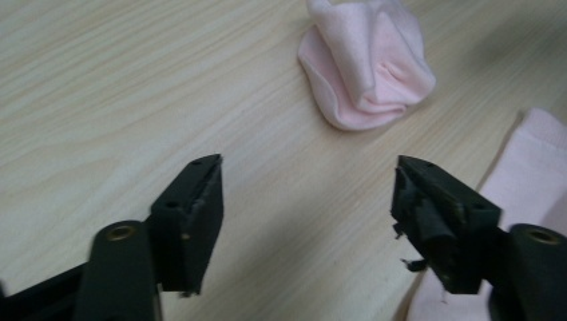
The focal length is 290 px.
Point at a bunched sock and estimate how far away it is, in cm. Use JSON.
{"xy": [364, 63], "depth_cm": 13.7}
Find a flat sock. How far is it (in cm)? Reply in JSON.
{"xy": [528, 181], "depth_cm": 16.0}
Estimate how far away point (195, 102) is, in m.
0.16
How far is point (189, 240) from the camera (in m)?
0.07
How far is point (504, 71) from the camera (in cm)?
19.3
